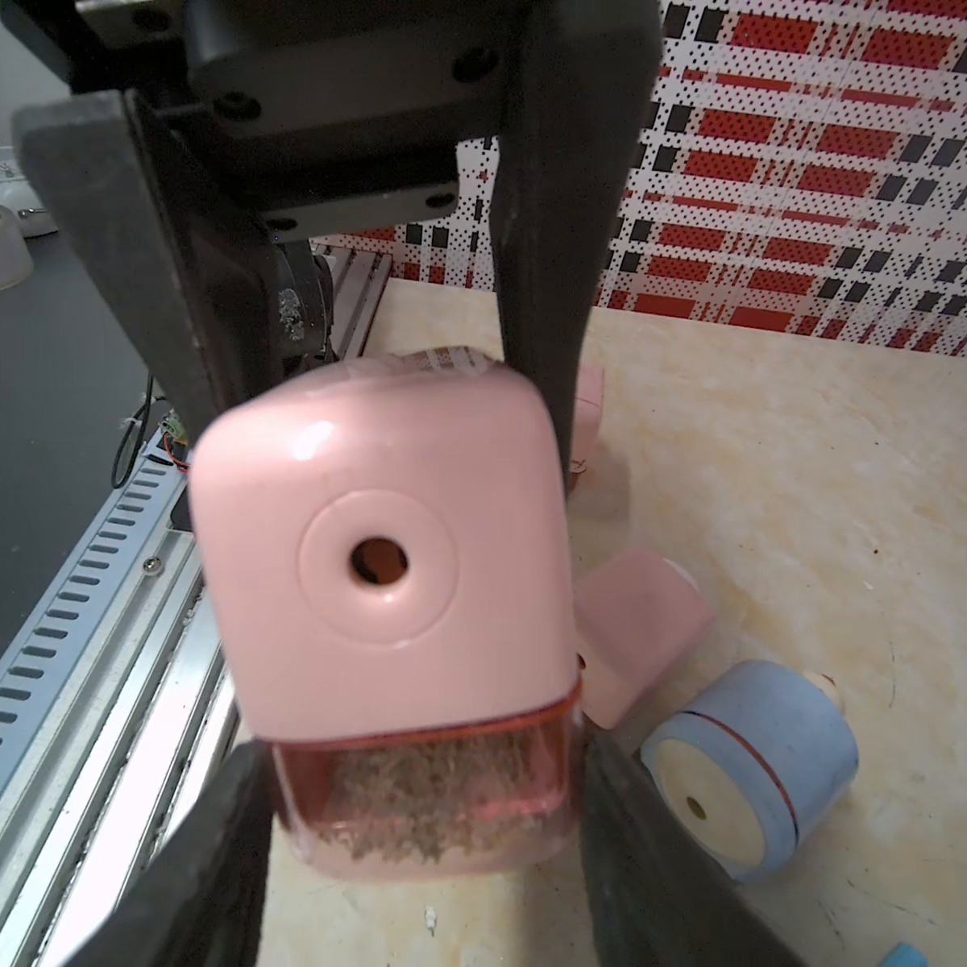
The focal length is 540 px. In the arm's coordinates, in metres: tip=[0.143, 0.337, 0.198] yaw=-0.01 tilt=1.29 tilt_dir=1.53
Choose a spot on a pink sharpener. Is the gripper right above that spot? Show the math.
Pink sharpener: at (378, 488)
Spot straight below the gripper: (423, 784)
Offset right in the image ≈ -0.011 m
Offset up in the image ≈ 0.019 m
Image right, in the arm's axes = (cos(yaw), sin(yaw)) = (cos(-0.01), sin(-0.01)) = (1.000, -0.010)
Image up, in the arm's axes = (-sin(yaw), cos(yaw)) = (0.010, 1.000)
Move = offset right × image right + offset up × image up = -0.011 × (1.000, -0.010) + 0.019 × (0.010, 1.000) = (-0.011, 0.019) m
New position = tip + move = (0.143, 0.337) + (-0.011, 0.019) = (0.132, 0.356) m
Distance to move = √((-0.011)² + 0.019²) = 0.022 m
Lined up (within 0.02 m)? 0.022 ≥ 0.02, so no
